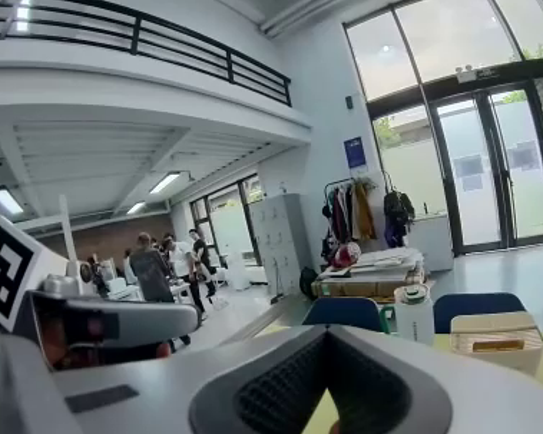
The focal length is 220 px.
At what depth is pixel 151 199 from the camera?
562.6 cm

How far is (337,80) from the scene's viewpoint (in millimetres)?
3142

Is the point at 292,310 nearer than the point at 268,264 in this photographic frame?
Yes

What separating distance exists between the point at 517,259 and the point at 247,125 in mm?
3810

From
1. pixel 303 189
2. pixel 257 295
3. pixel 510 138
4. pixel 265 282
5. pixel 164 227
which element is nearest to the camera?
pixel 510 138

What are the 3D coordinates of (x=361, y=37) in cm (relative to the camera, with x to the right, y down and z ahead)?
(137.7, -319.8, 296.1)

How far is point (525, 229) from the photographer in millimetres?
1668

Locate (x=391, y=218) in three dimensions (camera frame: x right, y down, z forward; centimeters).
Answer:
(154.8, 1.1, 250.9)

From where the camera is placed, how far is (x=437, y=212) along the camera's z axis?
2.438 m

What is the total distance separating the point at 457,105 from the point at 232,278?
5.697 meters

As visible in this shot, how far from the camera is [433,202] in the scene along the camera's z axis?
2.603 meters

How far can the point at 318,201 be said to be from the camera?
3.654 m

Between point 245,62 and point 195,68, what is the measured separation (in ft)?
3.372

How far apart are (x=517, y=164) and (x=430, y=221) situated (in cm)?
157.7

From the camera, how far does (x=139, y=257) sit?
9.803ft

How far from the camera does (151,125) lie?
102.24 inches

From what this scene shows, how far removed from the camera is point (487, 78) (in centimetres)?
174.0

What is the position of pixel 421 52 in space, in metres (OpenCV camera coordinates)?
(2.143, -2.649, 2.353)

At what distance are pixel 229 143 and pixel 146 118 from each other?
2.013 meters

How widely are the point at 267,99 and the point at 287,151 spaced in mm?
1254

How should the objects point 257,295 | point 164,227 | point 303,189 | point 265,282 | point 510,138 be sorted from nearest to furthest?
1. point 510,138
2. point 303,189
3. point 257,295
4. point 265,282
5. point 164,227

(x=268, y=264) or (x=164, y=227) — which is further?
(x=164, y=227)

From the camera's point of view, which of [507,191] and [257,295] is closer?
[507,191]
